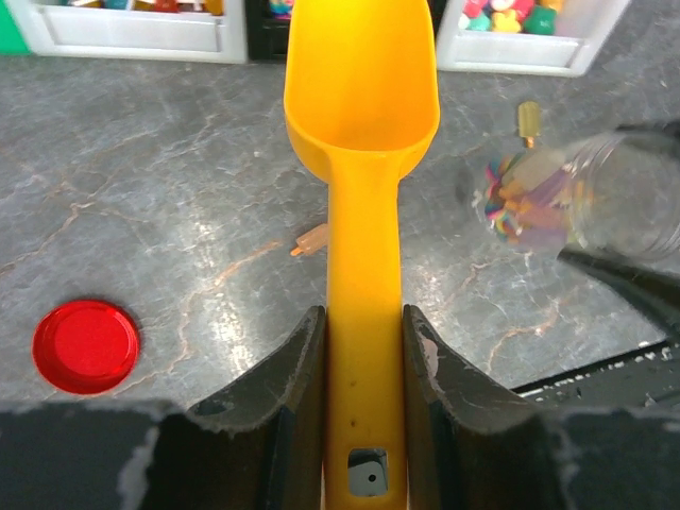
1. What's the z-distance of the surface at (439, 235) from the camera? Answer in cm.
35.5
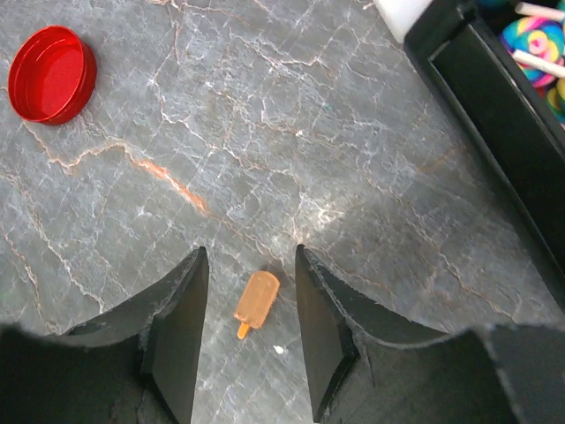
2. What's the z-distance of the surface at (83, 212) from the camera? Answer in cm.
22.7
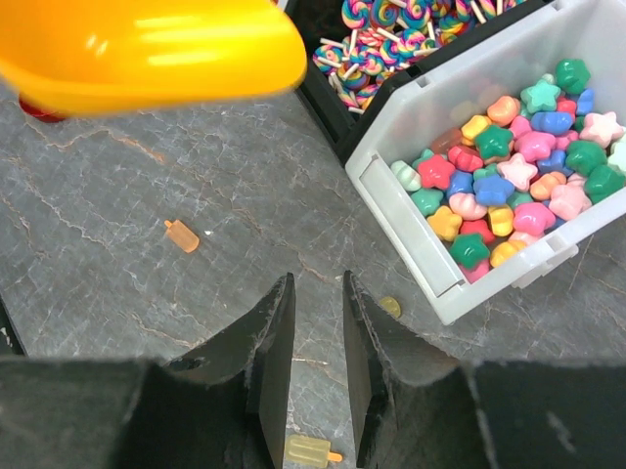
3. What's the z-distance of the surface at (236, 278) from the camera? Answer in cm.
30.3
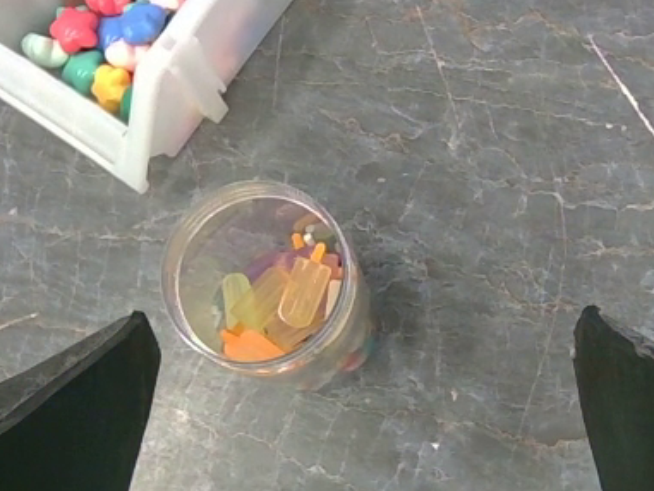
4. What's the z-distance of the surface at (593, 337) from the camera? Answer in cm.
13.7
